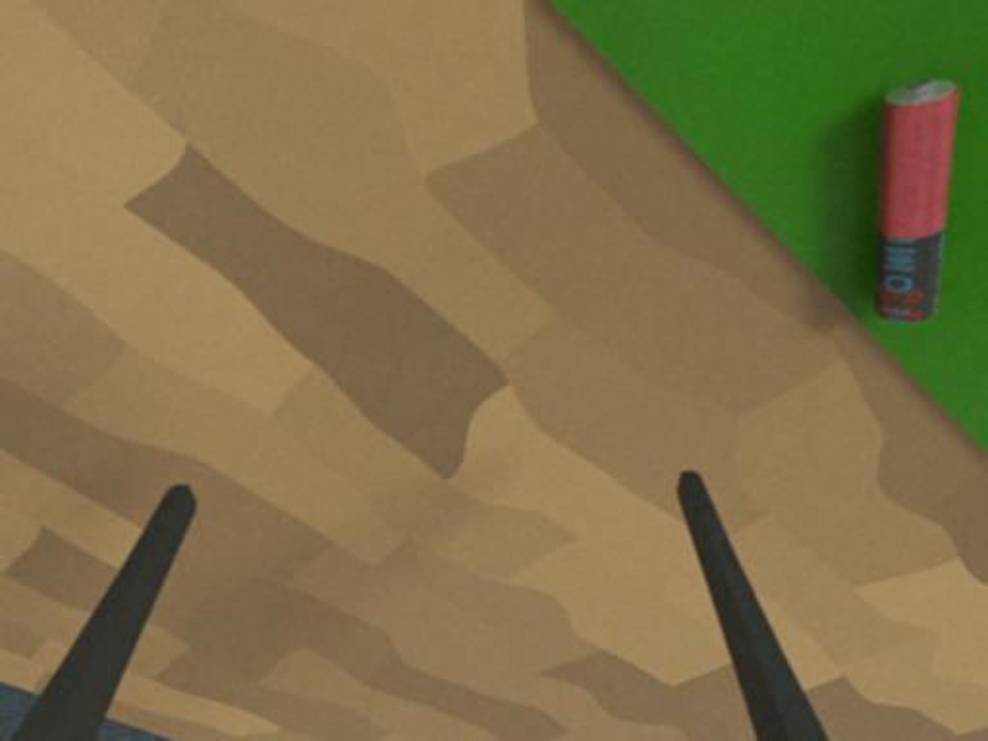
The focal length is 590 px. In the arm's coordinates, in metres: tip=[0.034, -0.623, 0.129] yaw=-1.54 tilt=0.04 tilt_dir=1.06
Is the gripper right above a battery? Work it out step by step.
Battery: pixel (913, 197)
Spot straight below the gripper: (450, 370)
Error right in the image ~ 0.085 m
Error up in the image ~ 0.045 m
Image right, in the arm's axes = (cos(yaw), sin(yaw)) = (cos(-1.54), sin(-1.54)) = (0.031, -1.000)
Image up, in the arm's axes = (-sin(yaw), cos(yaw)) = (1.000, 0.031)
Move = error right * image right + error up * image up = 0.085 * (0.031, -1.000) + 0.045 * (1.000, 0.031) = (0.048, -0.084) m
Target = tip + move = (0.034, -0.623) + (0.048, -0.084) = (0.082, -0.707) m
Distance to move = sqrt(0.048**2 + (-0.084)**2) = 0.097 m
Lined up (within 0.02 m)? 0.097 >= 0.02, so no
